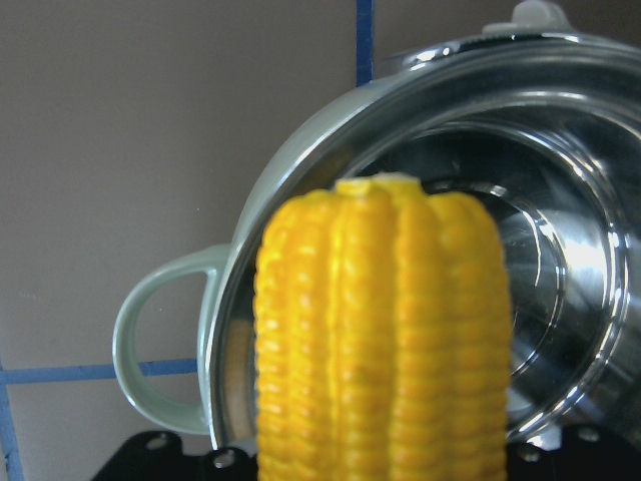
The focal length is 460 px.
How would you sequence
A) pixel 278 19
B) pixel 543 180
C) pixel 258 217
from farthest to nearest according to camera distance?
pixel 278 19 > pixel 543 180 > pixel 258 217

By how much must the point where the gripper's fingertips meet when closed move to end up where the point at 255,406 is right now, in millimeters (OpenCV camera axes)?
(-37, 3, 10)

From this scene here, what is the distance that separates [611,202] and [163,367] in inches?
11.05

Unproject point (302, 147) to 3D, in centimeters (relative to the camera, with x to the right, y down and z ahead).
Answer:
(-0.7, -3.1, 15.5)

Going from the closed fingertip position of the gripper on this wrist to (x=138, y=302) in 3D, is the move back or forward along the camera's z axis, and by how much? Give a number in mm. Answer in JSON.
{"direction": "forward", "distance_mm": 31}

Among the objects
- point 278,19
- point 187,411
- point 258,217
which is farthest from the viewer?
point 278,19

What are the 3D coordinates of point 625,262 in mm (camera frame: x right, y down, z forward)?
(159, 12, 244)

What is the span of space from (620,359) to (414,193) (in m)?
0.218

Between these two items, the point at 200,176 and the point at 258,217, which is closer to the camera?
the point at 258,217

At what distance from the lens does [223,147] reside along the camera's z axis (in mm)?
278

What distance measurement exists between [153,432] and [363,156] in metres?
0.105

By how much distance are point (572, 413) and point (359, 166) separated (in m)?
0.198

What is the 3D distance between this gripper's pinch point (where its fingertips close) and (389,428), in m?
0.071

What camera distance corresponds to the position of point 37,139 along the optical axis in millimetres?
270

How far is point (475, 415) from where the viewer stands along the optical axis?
0.095 meters

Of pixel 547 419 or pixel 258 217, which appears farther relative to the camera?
pixel 547 419

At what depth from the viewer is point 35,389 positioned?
0.995ft

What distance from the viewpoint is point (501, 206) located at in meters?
0.258

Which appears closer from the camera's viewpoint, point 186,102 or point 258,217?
point 258,217

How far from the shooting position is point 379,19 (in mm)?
268

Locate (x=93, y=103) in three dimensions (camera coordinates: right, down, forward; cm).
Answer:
(-13.4, -7.9, 26.8)

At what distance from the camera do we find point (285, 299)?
0.099 m

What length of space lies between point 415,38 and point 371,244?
219 mm

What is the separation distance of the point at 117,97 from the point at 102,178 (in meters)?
0.049

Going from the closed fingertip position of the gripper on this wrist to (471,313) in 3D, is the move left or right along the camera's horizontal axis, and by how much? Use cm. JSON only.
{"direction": "right", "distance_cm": 1.8}

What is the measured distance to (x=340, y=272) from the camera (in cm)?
9.4

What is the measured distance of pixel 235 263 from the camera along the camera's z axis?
0.155 meters
